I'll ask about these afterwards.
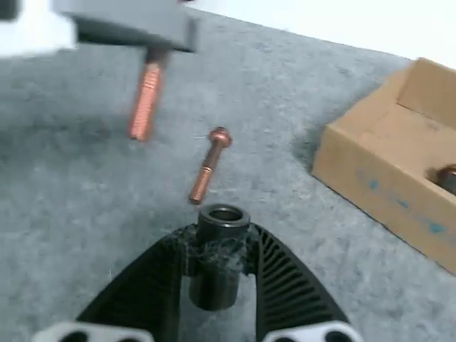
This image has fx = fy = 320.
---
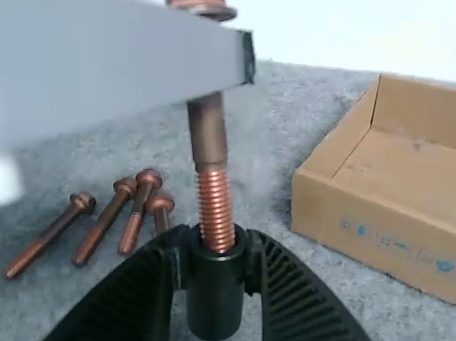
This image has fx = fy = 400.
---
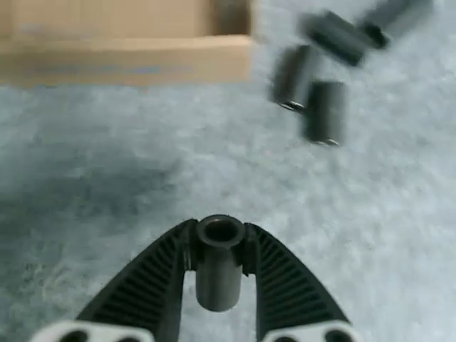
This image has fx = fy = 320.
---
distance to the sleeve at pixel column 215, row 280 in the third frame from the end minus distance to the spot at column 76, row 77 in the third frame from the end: -0.245 m
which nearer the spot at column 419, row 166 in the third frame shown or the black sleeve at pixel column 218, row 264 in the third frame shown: the black sleeve at pixel column 218, row 264 in the third frame shown
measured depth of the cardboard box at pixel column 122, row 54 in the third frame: 0.154 m
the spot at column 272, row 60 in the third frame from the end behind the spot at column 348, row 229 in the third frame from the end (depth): 0.164 m
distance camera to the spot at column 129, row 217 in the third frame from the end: 0.230 m
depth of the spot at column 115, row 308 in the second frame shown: 0.090 m
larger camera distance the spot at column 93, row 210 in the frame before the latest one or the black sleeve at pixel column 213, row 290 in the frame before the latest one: the spot at column 93, row 210 in the frame before the latest one
